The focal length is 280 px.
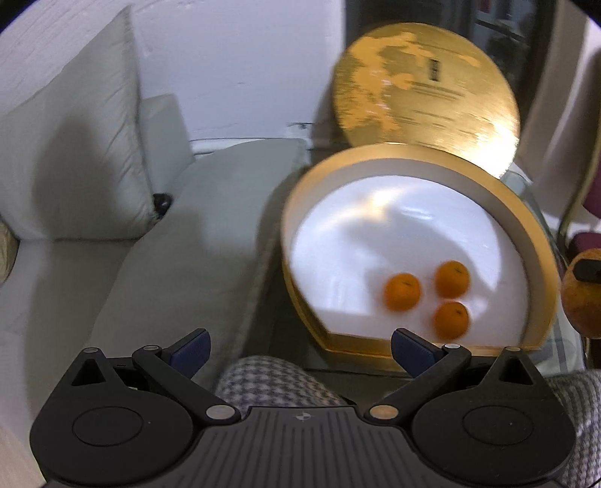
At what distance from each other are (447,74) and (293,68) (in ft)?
0.92

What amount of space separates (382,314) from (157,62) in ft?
2.06

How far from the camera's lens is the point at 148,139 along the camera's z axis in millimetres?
449

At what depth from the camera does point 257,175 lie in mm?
429

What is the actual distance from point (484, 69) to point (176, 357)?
1.989ft

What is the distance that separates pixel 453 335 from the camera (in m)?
0.25

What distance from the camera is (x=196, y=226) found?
0.38 m

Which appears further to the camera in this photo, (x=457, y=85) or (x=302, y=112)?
(x=302, y=112)

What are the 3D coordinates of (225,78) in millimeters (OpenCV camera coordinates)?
(-155, -365, 449)

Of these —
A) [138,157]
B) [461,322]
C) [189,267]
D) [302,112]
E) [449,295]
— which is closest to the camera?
[461,322]

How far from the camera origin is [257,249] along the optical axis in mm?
359

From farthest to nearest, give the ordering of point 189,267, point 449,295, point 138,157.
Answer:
1. point 138,157
2. point 189,267
3. point 449,295

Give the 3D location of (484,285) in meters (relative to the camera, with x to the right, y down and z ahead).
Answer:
(0.231, 0.028, 0.304)

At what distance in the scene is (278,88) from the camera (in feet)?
1.51

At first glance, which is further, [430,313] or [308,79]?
[308,79]

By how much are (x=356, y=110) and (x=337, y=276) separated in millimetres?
294

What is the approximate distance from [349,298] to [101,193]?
0.46 meters

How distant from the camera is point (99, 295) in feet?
1.34

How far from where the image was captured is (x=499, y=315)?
27.9cm

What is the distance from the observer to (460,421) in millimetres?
50

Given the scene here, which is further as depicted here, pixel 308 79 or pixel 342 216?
pixel 308 79

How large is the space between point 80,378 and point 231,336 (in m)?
0.24

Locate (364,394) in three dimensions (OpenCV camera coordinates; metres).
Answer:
(0.066, 0.143, 0.276)
